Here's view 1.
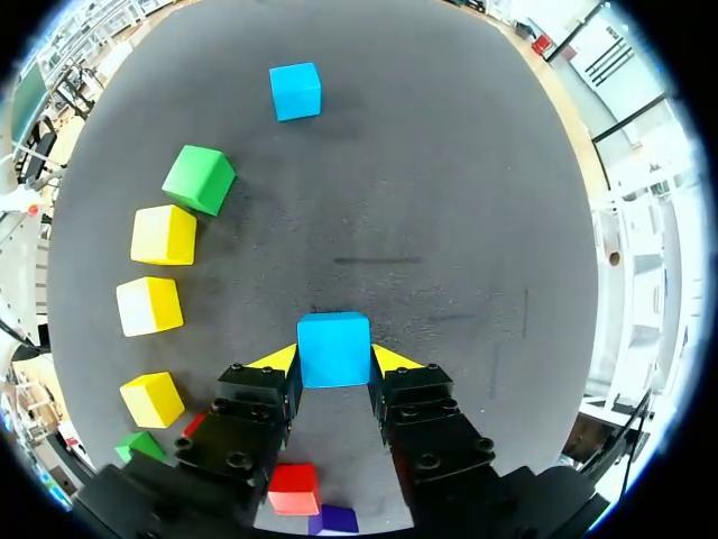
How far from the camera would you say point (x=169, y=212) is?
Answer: About 100mm from the camera.
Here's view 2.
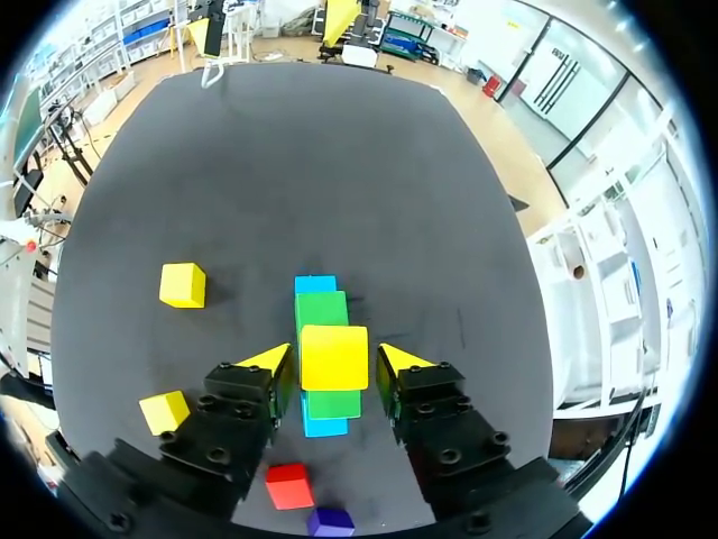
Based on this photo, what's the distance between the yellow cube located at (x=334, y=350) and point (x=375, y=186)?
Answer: Looks like 198mm.
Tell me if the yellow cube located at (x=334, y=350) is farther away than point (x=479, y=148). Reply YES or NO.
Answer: NO
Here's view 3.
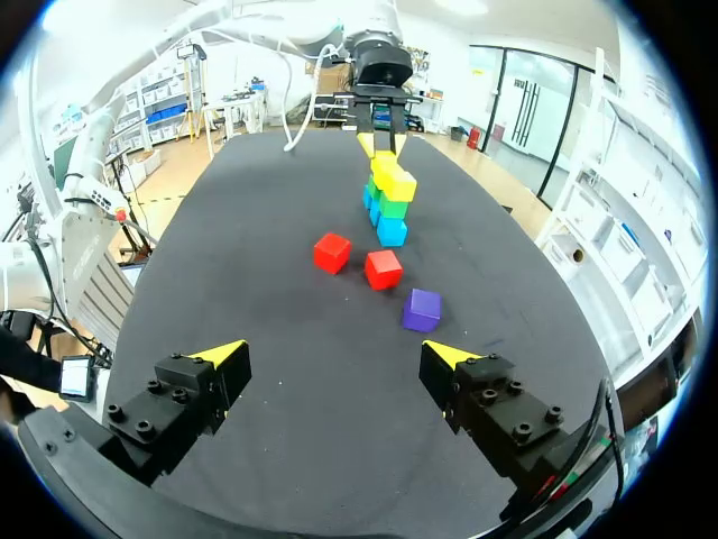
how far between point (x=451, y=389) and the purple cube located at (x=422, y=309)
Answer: 136mm
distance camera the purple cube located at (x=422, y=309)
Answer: Somewhere near 207mm.
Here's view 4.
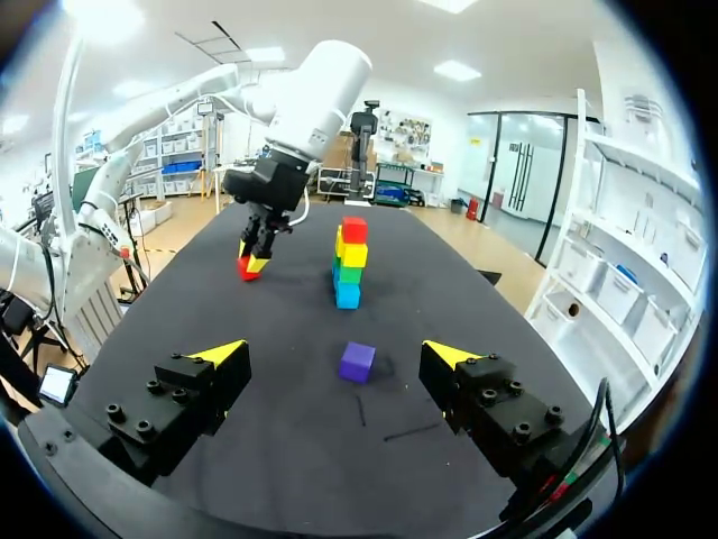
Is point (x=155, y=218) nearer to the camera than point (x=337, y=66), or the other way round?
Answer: That would be point (x=337, y=66).
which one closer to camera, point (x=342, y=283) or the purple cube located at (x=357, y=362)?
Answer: The purple cube located at (x=357, y=362) is in front.
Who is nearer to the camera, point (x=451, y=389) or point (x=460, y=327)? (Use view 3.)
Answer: point (x=451, y=389)
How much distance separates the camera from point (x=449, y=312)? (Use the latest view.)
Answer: Roughly 346mm.
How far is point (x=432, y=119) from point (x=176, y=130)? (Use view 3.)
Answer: Somewhere around 5124mm.
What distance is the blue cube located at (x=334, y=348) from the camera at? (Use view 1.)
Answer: Looks like 95mm.
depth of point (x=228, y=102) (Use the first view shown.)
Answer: Looks like 140mm.
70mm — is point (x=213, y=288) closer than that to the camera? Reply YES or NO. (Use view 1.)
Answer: NO
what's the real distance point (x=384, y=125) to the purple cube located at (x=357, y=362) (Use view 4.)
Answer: About 4826mm, straight-line.
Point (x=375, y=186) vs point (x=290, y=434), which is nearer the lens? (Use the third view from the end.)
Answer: Looks like point (x=290, y=434).
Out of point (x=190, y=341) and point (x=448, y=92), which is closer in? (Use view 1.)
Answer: Point (x=190, y=341).
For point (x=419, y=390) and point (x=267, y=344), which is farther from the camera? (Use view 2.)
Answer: Point (x=267, y=344), by depth.
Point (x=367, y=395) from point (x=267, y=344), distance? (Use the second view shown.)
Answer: My estimate is 91mm.
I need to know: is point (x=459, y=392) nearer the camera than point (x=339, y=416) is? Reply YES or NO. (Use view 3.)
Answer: YES
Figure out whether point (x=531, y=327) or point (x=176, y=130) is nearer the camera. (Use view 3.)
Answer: That's point (x=531, y=327).
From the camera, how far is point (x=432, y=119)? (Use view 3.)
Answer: 4014mm, roughly.
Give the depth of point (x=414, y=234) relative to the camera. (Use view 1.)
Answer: That's 141mm.
